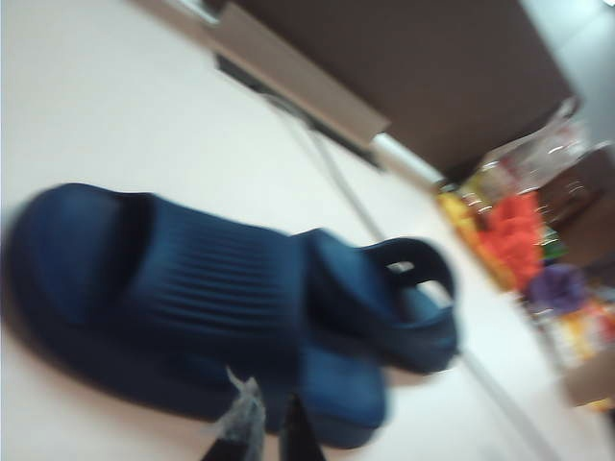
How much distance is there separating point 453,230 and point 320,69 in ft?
1.34

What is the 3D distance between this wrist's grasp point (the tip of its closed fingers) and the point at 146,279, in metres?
0.14

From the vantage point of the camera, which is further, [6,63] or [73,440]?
[6,63]

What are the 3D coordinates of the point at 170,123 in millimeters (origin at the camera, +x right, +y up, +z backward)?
(-136, 101, -409)

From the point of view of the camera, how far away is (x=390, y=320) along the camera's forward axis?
0.35 m

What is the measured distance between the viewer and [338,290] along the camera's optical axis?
0.32m

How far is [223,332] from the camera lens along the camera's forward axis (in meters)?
0.22

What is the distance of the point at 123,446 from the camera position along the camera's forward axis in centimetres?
20.5

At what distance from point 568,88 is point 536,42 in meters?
0.17

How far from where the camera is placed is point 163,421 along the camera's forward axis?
0.23 m

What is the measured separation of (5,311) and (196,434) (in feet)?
0.37

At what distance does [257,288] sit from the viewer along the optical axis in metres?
0.24

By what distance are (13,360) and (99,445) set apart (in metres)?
0.05

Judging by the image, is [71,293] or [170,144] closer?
[71,293]

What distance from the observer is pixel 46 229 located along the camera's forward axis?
0.710 ft

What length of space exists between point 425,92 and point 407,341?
23.45 inches

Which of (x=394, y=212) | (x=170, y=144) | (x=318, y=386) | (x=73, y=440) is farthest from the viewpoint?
(x=394, y=212)

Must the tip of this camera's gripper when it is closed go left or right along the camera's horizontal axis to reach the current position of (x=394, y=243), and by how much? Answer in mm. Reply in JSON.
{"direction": "right", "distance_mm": 87}

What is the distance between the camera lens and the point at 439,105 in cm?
86.7

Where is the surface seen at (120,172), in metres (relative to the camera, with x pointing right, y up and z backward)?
(-0.142, 0.043, -0.319)

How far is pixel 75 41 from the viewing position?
38.4 cm

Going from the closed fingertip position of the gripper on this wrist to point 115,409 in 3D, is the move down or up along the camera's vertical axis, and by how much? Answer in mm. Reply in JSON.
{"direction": "down", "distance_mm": 49}

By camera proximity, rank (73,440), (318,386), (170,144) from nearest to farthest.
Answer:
(73,440) < (318,386) < (170,144)

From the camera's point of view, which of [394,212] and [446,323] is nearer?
[446,323]

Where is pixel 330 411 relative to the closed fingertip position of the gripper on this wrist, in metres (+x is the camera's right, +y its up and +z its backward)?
(0.018, -0.077, -0.183)

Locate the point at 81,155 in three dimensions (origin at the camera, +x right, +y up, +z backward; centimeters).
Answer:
(-16.2, 5.3, -30.2)

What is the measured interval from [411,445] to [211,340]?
0.23 m
